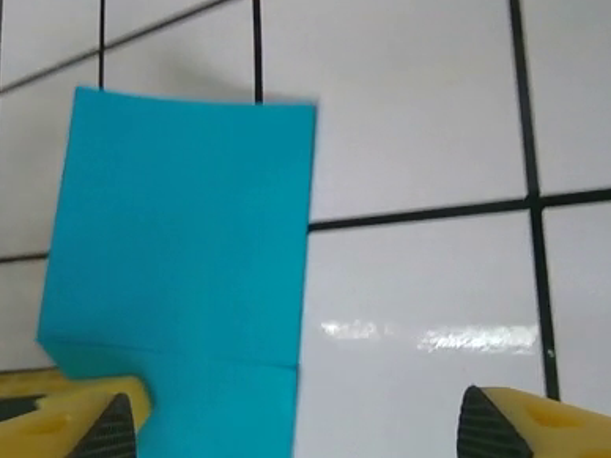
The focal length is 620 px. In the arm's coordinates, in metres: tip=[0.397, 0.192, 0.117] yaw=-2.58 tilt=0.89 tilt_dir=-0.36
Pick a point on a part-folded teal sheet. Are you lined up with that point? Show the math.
Part-folded teal sheet: pixel (177, 273)
Spot straight below the gripper: (519, 373)
Gap right in the picture ≈ -0.117 m
Gap up in the picture ≈ 0.035 m
Picture right, in the arm's axes = (cos(yaw), sin(yaw)) = (cos(-2.58), sin(-2.58)) = (-0.846, -0.533)
Picture up, in the arm's axes = (-sin(yaw), cos(yaw)) = (0.533, -0.846)
Move = gap right × picture right + gap up × picture up = -0.117 × (-0.846, -0.533) + 0.035 × (0.533, -0.846) = (0.118, 0.033) m
Goal = tip + move = (0.397, 0.192) + (0.118, 0.033) = (0.515, 0.225) m
Distance to move = √(0.118² + 0.033²) = 0.123 m
Lined up (within 0.02 m)? 0.123 ≥ 0.02, so no
